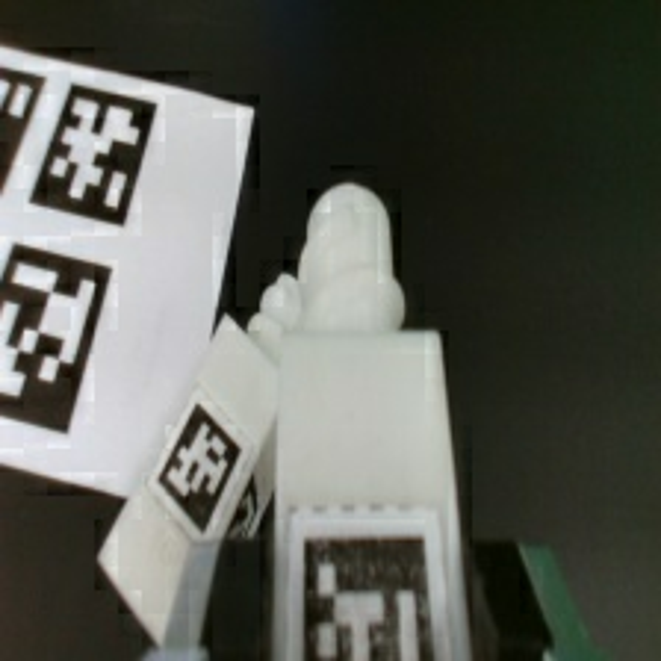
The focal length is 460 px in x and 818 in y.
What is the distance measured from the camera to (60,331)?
201 mm

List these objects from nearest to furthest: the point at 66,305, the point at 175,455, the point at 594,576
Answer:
the point at 175,455, the point at 594,576, the point at 66,305

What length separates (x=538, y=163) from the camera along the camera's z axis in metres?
0.248

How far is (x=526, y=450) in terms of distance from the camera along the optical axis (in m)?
0.196

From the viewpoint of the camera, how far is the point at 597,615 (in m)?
0.177

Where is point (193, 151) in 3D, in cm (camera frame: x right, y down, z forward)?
(-7.2, -5.0, 23.7)

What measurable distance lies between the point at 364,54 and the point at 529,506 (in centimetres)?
16.3

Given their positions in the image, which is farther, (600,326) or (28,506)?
(600,326)

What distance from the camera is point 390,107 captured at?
25.5cm

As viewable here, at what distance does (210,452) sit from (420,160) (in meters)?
0.142

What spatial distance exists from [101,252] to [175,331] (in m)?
0.044

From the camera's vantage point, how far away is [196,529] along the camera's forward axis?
0.150 m

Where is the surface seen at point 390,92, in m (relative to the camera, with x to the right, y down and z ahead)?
(0.031, -0.073, 0.259)

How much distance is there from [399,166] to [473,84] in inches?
2.33

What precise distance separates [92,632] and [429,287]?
157mm

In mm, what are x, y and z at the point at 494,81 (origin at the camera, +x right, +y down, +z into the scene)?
(91, -78, 267)

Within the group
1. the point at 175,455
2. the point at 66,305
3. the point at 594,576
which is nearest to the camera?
the point at 175,455

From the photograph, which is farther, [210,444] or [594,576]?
[594,576]

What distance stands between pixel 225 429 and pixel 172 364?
5.1 centimetres

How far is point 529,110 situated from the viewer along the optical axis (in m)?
0.260

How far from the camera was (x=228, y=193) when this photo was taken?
230 mm

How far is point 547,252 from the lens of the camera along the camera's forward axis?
23.0 centimetres
